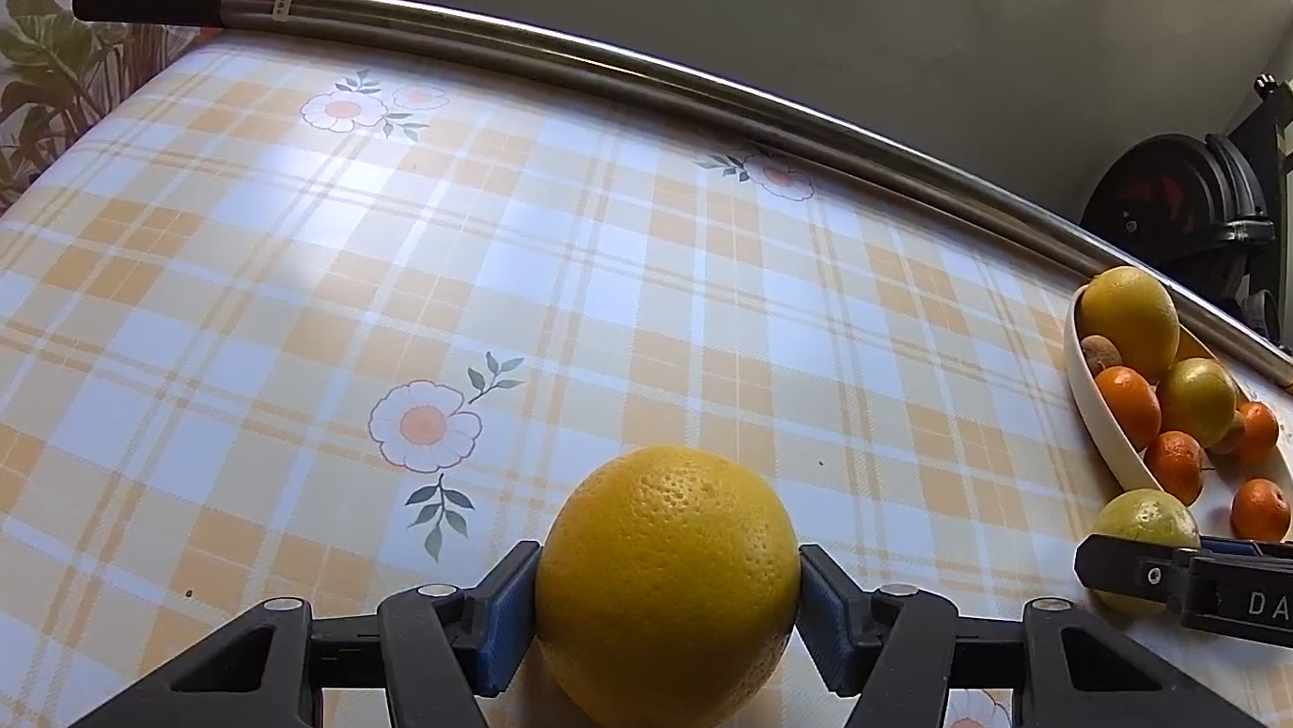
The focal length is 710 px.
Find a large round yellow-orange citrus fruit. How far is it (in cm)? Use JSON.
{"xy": [670, 557], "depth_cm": 11.7}
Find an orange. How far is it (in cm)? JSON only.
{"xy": [1125, 387], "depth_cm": 25.8}
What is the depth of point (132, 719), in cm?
5.5
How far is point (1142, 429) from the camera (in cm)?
25.3
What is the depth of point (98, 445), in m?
0.145
